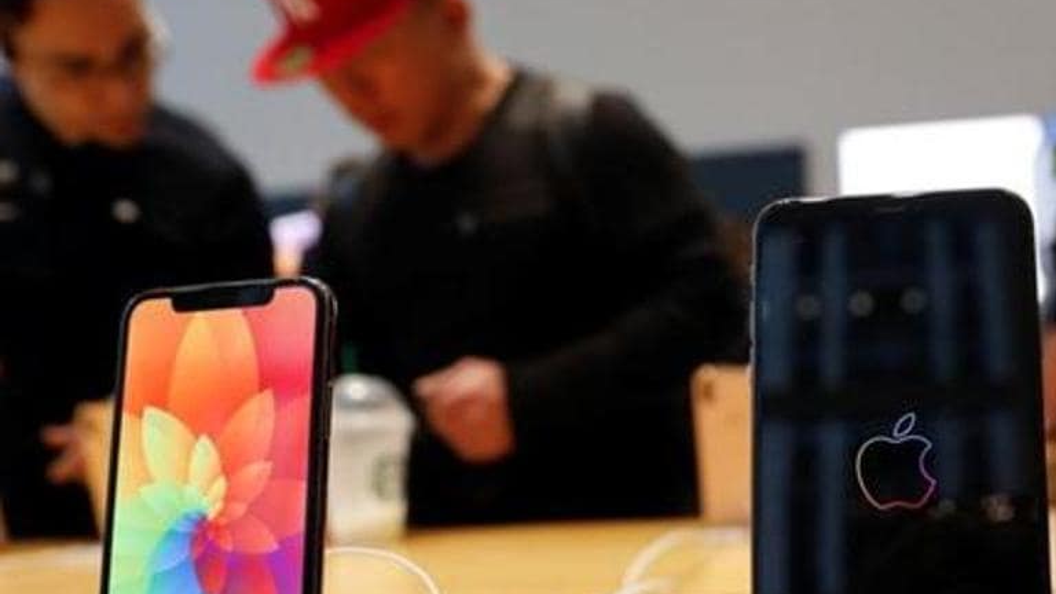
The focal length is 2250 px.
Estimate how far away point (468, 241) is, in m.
2.55
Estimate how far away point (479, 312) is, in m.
2.54
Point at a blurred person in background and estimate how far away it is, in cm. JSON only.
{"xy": [497, 231], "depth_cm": 253.6}
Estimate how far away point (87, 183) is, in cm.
268.2
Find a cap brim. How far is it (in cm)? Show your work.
Position in the image: (323, 52)
Endpoints: (252, 76), (411, 2)
Size in the image = sqrt((411 - 252)**2 + (76 - 2)**2) = 175 px
Real size ~ 19.8 cm
Distance = focal length * real size / size in the image = 2250 * 19.8 / 175 = 254.6 cm
